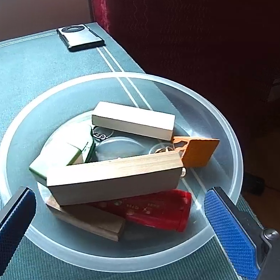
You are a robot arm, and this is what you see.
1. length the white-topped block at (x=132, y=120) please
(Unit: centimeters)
9.0 cm or so.
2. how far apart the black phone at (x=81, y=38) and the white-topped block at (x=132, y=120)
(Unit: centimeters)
My estimate is 29.3 cm.
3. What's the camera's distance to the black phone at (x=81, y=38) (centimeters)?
It's about 43.9 cm away.
